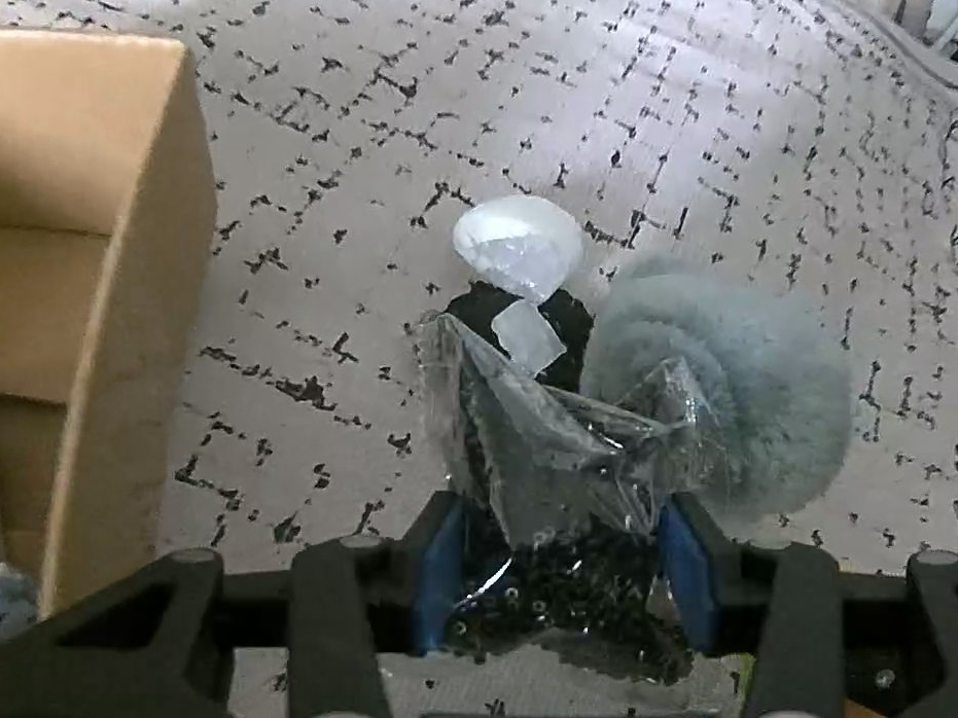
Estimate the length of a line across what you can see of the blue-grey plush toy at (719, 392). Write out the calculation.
True size ≈ 9.0 cm
Edges: (587, 351), (850, 433)
Apparent size = √((850 − 587)² + (433 − 351)²) = 275 px
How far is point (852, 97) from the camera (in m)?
0.488
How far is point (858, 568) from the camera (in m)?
0.288
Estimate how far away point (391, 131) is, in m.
0.319
